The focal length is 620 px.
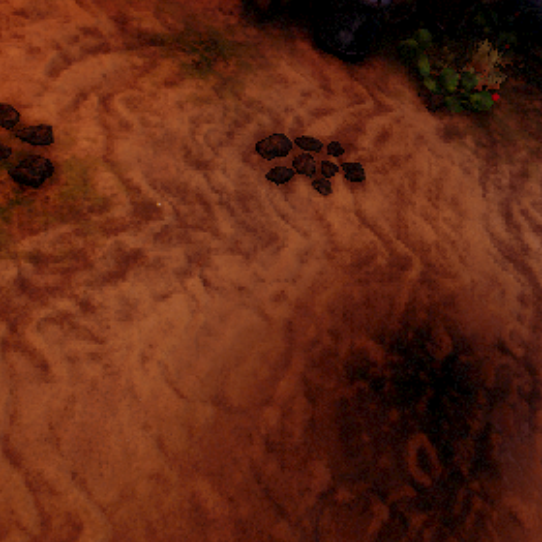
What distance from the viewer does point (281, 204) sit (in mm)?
3551

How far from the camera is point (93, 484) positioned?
2579 millimetres

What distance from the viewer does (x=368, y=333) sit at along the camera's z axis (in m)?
3.25

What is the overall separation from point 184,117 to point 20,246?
3.93 feet

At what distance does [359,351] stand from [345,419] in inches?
13.7

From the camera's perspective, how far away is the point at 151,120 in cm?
363

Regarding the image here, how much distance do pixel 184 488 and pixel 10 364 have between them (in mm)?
810

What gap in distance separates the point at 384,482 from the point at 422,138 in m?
2.42

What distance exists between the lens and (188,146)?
3.61 metres

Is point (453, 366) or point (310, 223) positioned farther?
point (310, 223)

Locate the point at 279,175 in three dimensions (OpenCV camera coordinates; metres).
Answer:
(0.06, -0.56, 3.60)

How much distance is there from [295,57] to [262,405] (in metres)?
2.60

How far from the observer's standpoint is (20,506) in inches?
97.5

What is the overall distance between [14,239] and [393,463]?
192 centimetres

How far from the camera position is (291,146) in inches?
150

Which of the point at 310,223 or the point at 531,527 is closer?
the point at 531,527

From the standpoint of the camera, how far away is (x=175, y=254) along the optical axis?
317 cm

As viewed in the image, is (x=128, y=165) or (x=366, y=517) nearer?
(x=366, y=517)

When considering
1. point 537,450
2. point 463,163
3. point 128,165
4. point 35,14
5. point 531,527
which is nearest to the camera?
point 531,527

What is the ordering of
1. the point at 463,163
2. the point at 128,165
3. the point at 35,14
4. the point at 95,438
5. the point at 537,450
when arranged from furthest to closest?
1. the point at 463,163
2. the point at 35,14
3. the point at 128,165
4. the point at 537,450
5. the point at 95,438

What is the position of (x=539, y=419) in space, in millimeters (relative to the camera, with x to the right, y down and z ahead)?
(1400, 760, 3228)

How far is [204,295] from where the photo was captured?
10.1 feet

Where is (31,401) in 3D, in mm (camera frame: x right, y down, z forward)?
(-836, 435, 2679)
